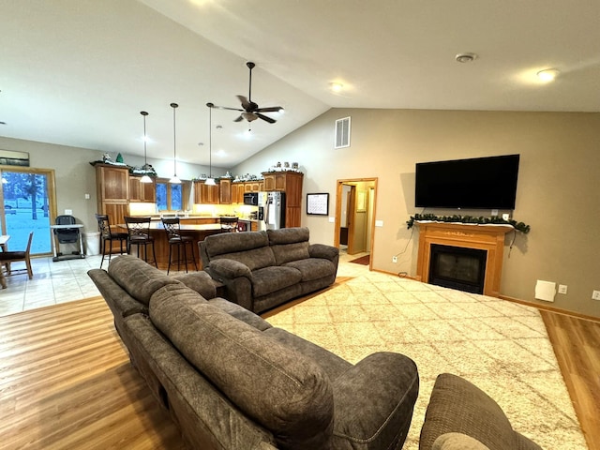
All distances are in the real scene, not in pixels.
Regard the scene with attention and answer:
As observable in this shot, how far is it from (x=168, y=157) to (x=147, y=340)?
27.1 ft

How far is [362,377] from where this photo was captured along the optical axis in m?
1.14

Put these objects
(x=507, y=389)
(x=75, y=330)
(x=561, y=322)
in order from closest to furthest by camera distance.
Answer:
(x=507, y=389)
(x=75, y=330)
(x=561, y=322)

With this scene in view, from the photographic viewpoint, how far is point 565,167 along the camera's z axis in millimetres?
3525

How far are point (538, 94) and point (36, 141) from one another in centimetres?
951

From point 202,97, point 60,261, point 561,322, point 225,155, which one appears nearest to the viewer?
point 561,322

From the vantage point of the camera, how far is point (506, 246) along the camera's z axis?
4.01 metres

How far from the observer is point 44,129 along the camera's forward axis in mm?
5492

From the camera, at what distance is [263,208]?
7473mm

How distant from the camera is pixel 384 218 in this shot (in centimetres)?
534

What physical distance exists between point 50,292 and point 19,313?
2.66 ft

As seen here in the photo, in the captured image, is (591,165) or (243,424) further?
(591,165)

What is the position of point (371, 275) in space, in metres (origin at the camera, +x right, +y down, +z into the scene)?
(1.45, 1.02, 5.14)

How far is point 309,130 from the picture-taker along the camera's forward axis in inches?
265

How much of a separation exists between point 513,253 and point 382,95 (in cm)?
330

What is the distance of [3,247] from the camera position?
178 inches

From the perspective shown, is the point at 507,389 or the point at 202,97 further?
the point at 202,97

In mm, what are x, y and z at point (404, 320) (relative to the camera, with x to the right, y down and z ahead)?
(1305, 1188, 3164)

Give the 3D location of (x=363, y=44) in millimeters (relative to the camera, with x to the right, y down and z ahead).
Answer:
(711, -2027, 2848)

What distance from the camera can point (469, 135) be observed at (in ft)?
14.0

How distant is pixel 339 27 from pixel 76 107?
5111mm

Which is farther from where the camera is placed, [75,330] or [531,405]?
[75,330]

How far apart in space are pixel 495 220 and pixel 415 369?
3791 mm
